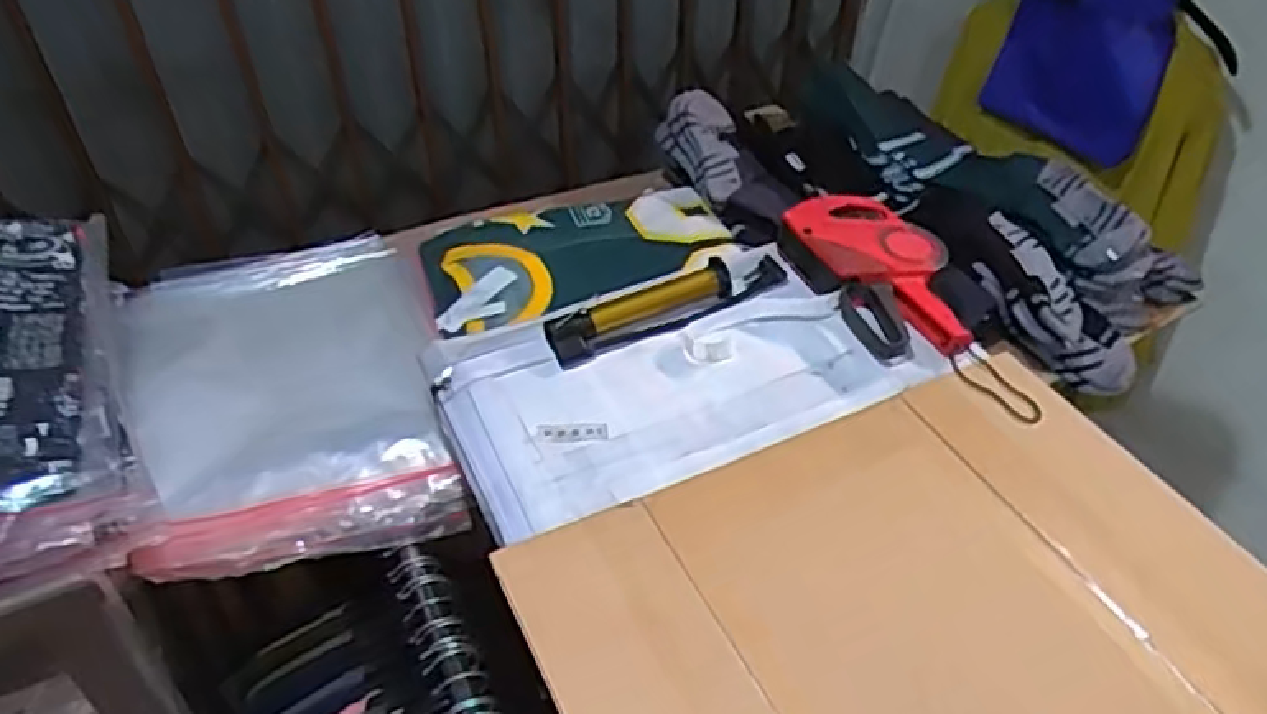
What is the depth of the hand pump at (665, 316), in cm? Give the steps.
Endpoints: (550, 348), (776, 262)
Physical span ~ 23.6 cm
Apparent span = sqrt((776 - 550)**2 + (348 - 262)**2) = 242 px
Focal length ~ 940 px
Depth = focal length * physical span / apparent span = 940 * 23.6 / 242 = 91.7 cm
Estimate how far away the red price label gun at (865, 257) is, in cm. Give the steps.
Endpoints: (789, 207), (972, 340)
Physical span ~ 22.5 cm
Apparent span = sqrt((972 - 789)**2 + (340 - 207)**2) = 226 px
Depth = focal length * physical span / apparent span = 940 * 22.5 / 226 = 93.6 cm
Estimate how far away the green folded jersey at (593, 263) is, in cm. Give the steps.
Endpoints: (429, 293), (718, 220)
Physical span ~ 36.2 cm
Apparent span = sqrt((718 - 429)**2 + (293 - 220)**2) = 298 px
Depth = focal length * physical span / apparent span = 940 * 36.2 / 298 = 114.2 cm
